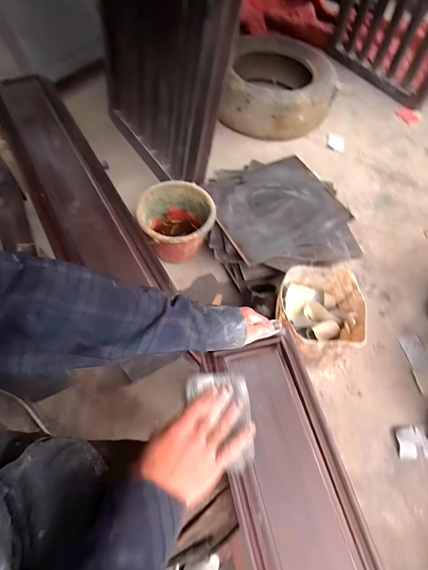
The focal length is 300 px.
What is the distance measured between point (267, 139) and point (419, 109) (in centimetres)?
86.4

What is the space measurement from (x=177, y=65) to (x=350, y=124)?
97.2 centimetres

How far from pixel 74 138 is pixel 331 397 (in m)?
0.90

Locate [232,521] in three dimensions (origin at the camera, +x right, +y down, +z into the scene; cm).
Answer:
(2.6, 33.1, 42.9)

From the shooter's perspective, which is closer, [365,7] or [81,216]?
[81,216]

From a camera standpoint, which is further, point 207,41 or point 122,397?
point 122,397

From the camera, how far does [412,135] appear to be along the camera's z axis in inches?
55.97

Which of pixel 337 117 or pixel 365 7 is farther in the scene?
pixel 365 7

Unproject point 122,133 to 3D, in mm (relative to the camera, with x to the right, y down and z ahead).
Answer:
(-352, -580, 1160)

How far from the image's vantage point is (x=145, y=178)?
3.818 ft

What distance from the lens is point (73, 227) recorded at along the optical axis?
1.817ft

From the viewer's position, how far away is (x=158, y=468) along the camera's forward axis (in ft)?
1.10

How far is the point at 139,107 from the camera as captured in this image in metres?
1.03

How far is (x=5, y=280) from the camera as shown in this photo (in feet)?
0.95

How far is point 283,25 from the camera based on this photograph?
1.61 metres

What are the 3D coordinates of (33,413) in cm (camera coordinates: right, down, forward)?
(-43.1, 30.7, 72.6)

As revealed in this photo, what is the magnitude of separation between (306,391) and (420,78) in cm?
173.0

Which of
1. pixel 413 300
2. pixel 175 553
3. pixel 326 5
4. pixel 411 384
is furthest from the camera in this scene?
pixel 326 5

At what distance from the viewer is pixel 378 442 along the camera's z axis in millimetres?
776

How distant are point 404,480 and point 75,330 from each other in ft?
2.72

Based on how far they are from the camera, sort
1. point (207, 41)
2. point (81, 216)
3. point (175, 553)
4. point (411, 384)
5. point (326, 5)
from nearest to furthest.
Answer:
point (175, 553) → point (81, 216) → point (207, 41) → point (411, 384) → point (326, 5)

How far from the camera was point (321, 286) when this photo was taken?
89.1 cm

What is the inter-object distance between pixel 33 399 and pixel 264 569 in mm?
633
